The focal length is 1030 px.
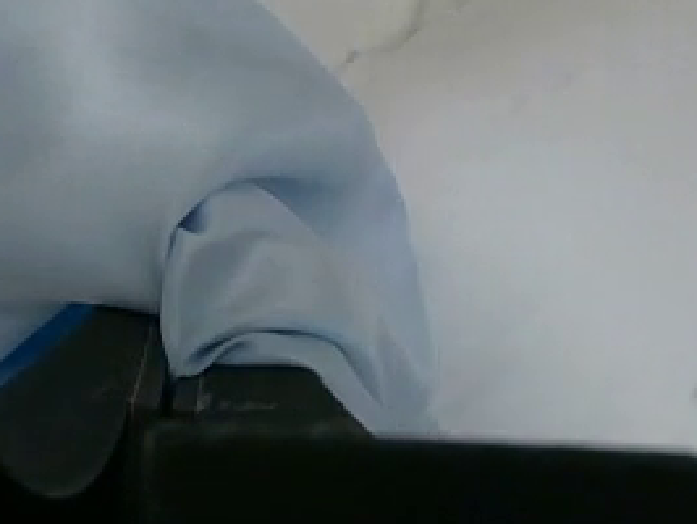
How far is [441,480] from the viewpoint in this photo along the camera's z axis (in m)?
0.03

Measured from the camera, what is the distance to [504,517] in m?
0.03

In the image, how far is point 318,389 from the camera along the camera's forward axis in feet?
0.30

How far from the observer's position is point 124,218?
0.13 m

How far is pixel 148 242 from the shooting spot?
0.408 ft

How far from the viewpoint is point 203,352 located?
0.319 feet

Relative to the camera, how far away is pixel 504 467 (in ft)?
0.11
